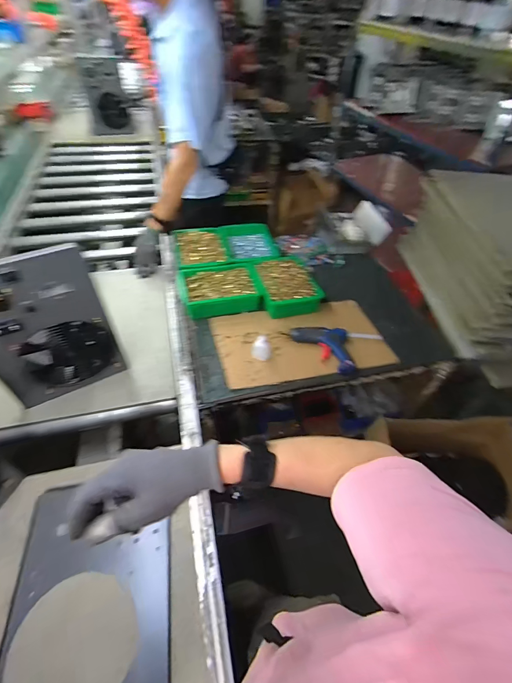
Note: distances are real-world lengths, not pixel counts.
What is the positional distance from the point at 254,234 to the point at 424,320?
0.73 metres

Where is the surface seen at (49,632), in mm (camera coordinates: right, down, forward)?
(-317, 448, 498)

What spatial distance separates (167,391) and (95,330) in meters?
0.23

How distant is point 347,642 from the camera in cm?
27.2

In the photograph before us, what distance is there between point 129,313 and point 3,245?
0.70 m

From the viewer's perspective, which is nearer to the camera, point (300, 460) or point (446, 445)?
point (300, 460)

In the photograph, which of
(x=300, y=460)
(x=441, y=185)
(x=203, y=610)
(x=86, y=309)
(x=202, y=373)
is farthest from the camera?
(x=441, y=185)

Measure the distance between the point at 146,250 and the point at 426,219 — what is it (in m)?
1.09

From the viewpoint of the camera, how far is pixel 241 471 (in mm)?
326

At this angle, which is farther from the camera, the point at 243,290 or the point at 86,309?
the point at 243,290

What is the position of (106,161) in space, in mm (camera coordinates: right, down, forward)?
(-933, -1124, 2099)

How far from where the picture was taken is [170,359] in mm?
956

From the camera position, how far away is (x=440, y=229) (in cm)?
119.8

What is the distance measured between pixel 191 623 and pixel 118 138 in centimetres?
270.1

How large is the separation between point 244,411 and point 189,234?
73.6 cm

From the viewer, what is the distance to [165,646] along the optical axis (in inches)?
20.87

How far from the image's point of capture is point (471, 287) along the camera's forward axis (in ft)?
3.08

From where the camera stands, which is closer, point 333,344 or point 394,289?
point 333,344

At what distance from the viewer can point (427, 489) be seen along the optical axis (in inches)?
11.18

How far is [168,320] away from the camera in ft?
3.51

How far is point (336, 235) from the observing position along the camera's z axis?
134.8 cm

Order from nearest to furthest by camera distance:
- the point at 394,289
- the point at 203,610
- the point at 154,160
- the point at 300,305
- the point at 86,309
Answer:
the point at 203,610 → the point at 86,309 → the point at 300,305 → the point at 394,289 → the point at 154,160

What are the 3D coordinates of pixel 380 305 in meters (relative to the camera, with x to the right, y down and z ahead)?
(0.536, -0.154, 1.404)
